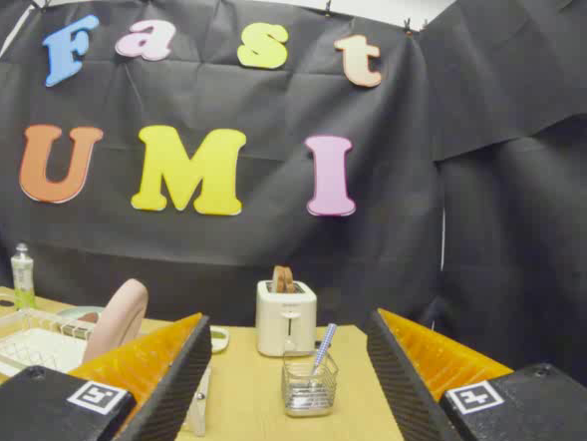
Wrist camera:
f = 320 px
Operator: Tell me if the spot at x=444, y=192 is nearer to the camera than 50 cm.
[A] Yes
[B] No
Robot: B
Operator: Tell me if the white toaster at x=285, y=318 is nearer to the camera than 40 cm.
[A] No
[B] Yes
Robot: A
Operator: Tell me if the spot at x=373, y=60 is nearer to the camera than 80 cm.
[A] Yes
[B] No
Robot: B
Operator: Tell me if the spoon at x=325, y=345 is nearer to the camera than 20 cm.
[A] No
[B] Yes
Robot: A
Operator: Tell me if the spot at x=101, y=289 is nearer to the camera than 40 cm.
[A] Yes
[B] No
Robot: B
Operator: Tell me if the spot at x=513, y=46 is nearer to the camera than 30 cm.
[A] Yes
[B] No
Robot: B
